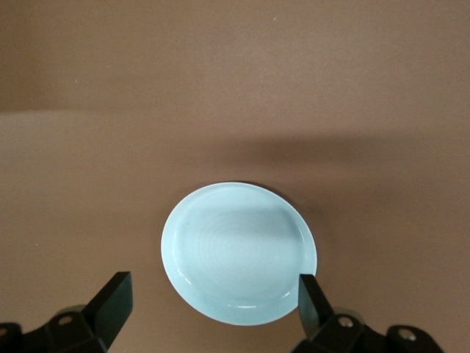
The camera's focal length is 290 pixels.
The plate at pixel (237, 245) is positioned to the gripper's right.
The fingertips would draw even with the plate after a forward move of 178 mm.
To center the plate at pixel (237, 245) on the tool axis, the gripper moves 13 mm to the right and 44 mm down.
